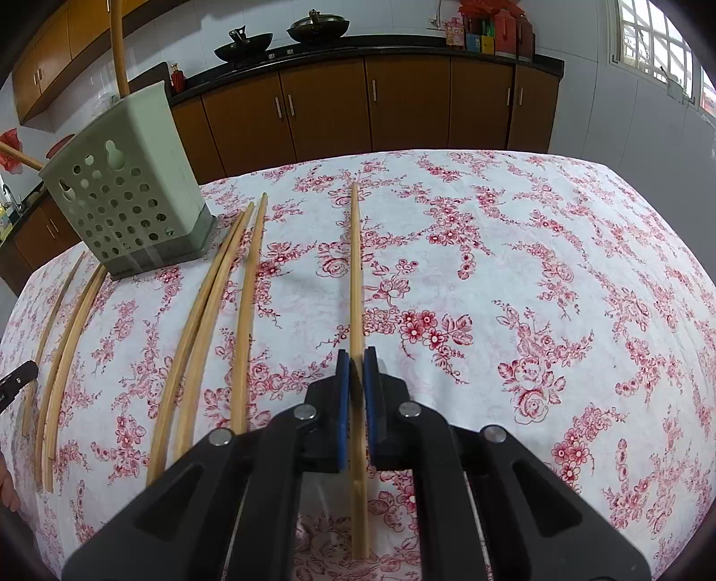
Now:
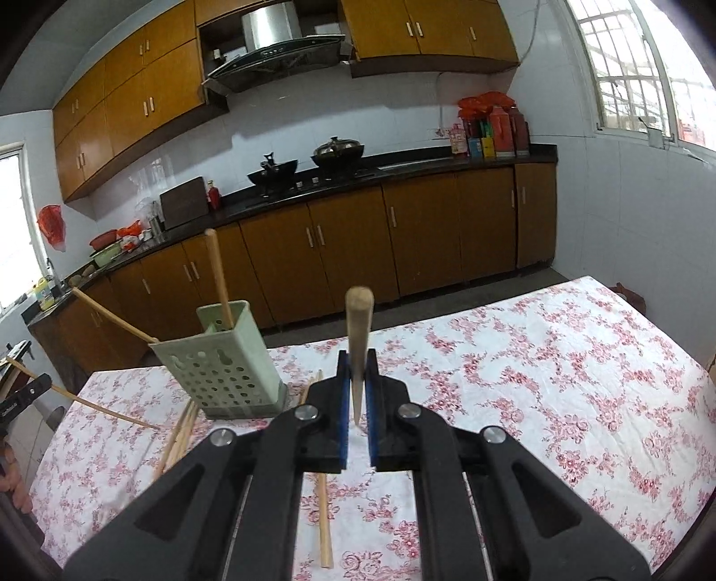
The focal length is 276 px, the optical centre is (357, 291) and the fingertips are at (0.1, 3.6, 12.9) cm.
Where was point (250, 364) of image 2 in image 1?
[150, 165]
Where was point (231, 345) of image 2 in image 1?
[124, 127]
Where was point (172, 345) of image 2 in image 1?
[58, 159]
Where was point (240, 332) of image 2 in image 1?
[138, 106]
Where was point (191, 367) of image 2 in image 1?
[80, 190]
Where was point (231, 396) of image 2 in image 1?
[130, 230]
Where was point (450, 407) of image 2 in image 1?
[466, 242]
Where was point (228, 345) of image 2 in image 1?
[119, 128]
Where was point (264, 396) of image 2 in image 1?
[175, 223]
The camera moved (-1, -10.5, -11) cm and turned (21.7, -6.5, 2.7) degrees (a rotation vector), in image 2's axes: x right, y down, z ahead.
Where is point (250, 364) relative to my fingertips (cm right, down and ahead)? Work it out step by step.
In image 1: (150, 165)
Lens distortion: too large to triangulate
Estimated depth ≈ 27.5 cm
Right of the camera ≈ -11.5 cm
Down from the camera ≈ 7.9 cm
From the fingertips = (right, down, depth) - fingertips = (-11.5, 7.9, 27.5) - (0.1, 3.6, 12.9) = (-11.6, 4.3, 14.6) cm
Would closing now pinch that exact spot? no
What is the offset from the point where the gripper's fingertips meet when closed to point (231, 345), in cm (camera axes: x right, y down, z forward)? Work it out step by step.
In image 1: (124, 127)
Lens distortion: too large to triangulate
Estimated depth ≈ 25.7 cm
Right of the camera ≈ -12.8 cm
Down from the camera ≈ 5.5 cm
From the fingertips = (right, down, depth) - fingertips = (-12.8, 5.5, 25.7) - (0.1, 3.6, 12.9) = (-12.9, 1.9, 12.8) cm
Would closing now pinch that exact spot? no
